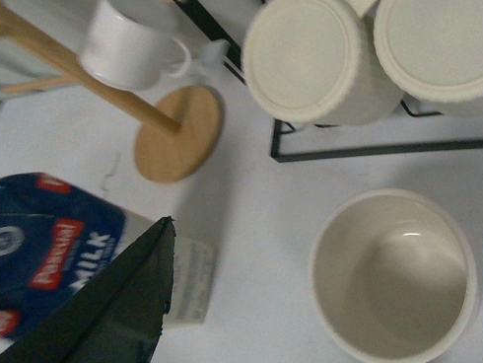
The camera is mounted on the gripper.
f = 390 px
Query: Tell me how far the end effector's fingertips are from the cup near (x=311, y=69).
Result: 4.8 inches.
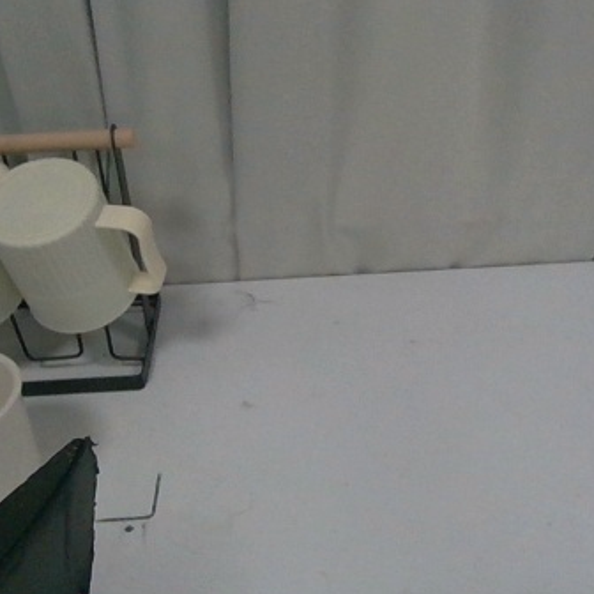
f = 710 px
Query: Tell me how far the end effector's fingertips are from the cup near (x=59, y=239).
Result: 13.8 inches.
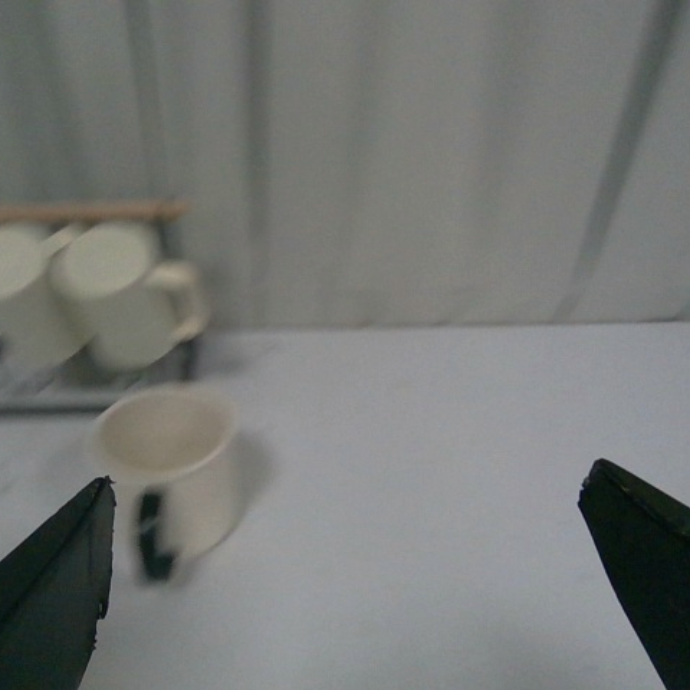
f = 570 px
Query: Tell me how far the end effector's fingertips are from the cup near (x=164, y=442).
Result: 14.4 inches.
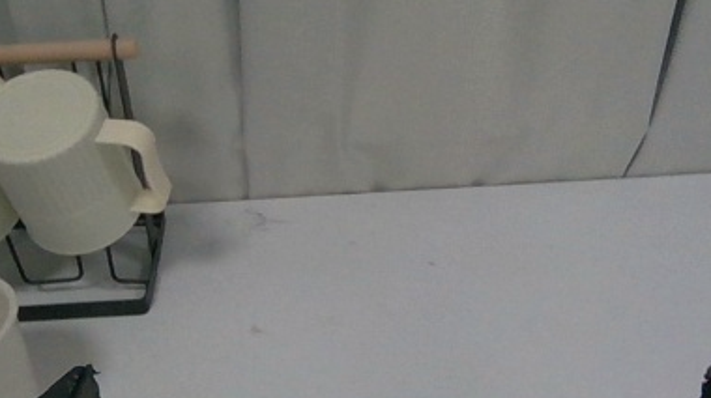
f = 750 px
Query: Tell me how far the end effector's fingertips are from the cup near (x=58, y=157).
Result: 13.9 inches.
